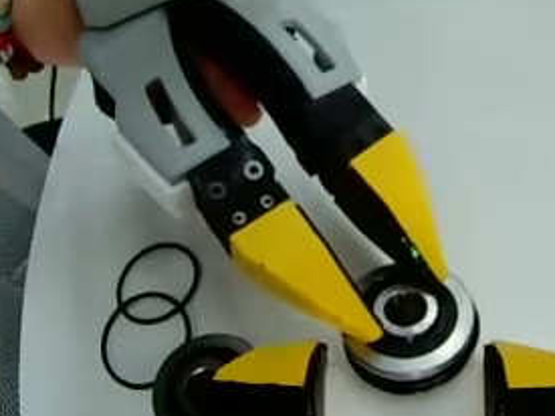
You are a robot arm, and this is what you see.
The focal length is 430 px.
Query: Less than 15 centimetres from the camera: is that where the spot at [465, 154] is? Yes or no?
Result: no
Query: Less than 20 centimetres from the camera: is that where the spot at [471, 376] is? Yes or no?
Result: yes
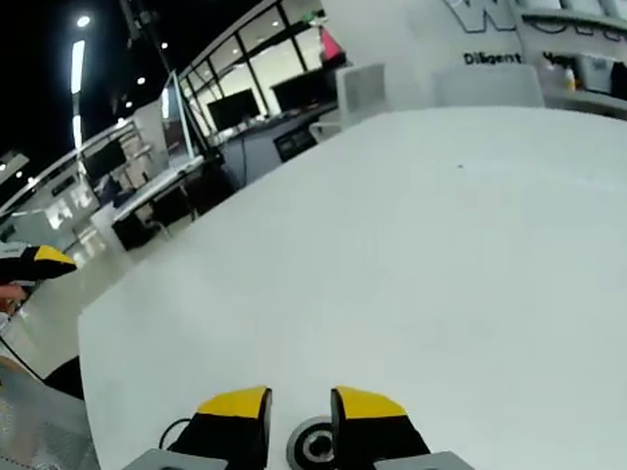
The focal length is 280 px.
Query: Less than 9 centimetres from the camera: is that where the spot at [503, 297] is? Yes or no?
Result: no
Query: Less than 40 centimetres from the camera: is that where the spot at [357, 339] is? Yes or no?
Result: yes
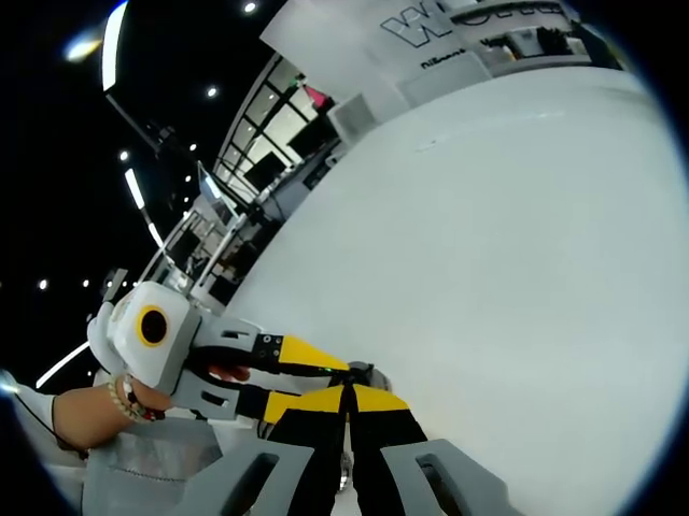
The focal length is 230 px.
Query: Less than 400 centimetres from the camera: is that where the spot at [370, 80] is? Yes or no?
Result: yes
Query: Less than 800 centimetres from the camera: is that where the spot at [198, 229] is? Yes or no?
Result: yes
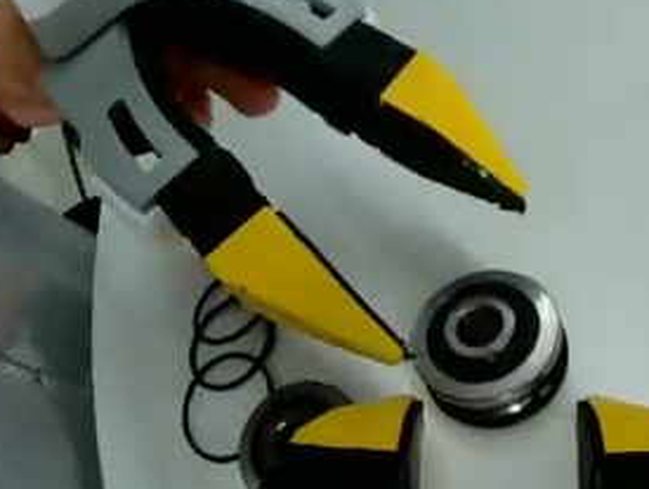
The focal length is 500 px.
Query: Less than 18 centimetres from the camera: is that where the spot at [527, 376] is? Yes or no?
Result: yes
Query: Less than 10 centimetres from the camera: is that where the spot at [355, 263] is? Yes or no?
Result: no
